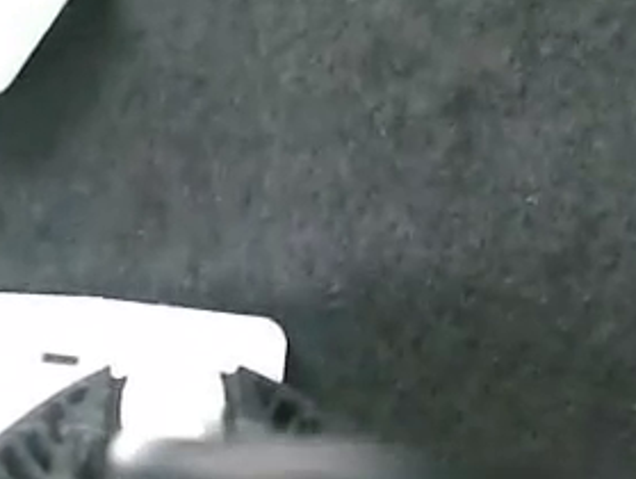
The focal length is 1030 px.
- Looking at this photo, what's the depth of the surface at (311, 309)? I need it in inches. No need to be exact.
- 6 inches
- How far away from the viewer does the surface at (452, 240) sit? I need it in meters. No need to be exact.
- 0.16 meters
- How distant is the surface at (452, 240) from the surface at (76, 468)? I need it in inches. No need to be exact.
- 3 inches
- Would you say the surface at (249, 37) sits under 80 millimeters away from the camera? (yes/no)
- No
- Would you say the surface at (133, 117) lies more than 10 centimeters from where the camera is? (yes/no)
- Yes
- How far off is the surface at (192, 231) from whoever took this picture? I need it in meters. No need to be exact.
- 0.16 meters
